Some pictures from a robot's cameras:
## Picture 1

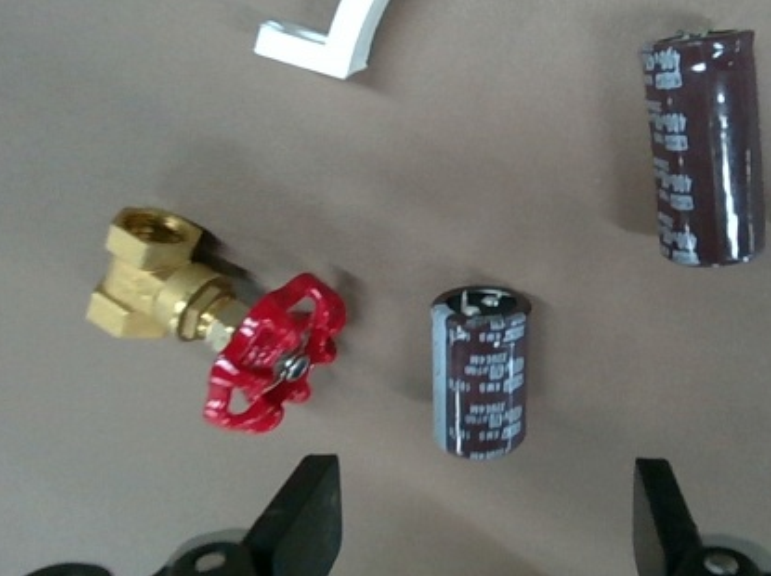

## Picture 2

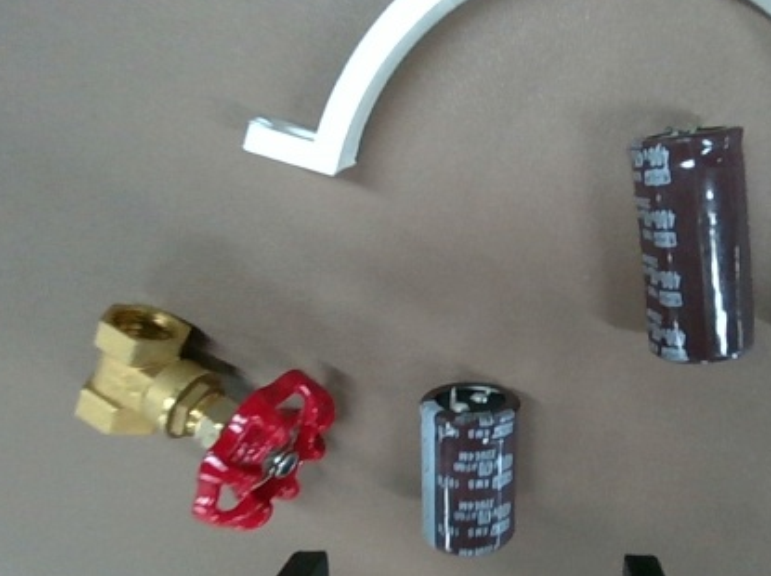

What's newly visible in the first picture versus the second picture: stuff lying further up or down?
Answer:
down
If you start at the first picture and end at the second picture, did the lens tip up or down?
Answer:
up
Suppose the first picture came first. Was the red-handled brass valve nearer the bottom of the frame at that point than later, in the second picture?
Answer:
no
